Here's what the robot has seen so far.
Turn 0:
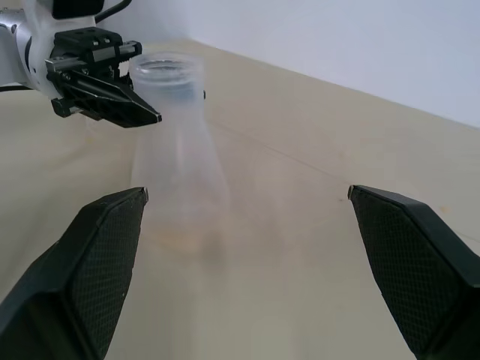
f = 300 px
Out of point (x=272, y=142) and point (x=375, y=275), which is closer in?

point (x=375, y=275)

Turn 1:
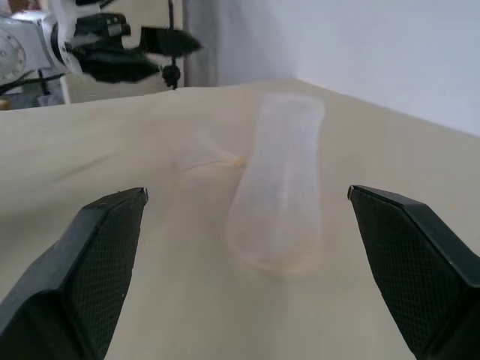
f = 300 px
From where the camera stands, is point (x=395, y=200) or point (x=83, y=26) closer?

point (x=395, y=200)

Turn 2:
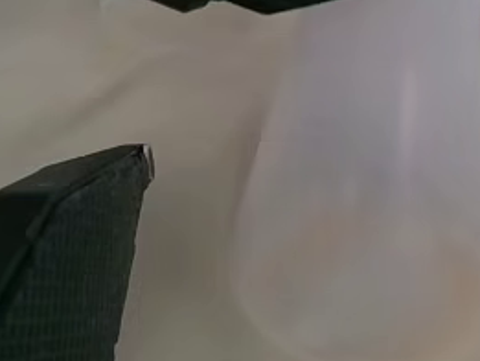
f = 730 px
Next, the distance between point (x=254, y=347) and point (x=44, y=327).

0.159 m

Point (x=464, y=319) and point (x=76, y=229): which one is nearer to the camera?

point (x=76, y=229)

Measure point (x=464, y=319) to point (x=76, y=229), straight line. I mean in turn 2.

0.169 m

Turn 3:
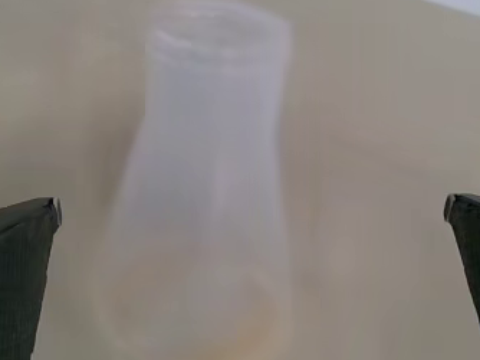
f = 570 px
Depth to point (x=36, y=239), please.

0.088 m

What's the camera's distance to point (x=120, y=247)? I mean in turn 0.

0.077 m

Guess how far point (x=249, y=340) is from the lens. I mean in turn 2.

0.229 m

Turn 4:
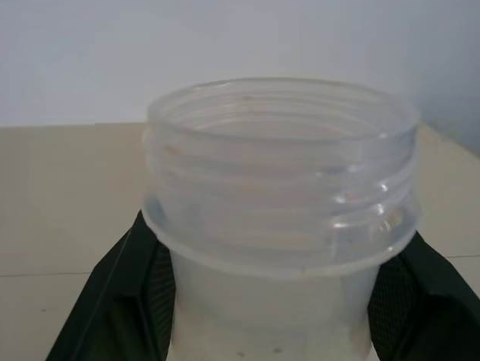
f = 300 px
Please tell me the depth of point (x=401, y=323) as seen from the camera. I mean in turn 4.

0.065 m

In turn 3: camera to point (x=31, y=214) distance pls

0.089 m

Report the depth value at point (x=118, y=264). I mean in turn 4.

0.064 m

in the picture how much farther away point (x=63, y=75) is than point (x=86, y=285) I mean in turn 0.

0.135 m

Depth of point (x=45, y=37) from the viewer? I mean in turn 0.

0.205 m

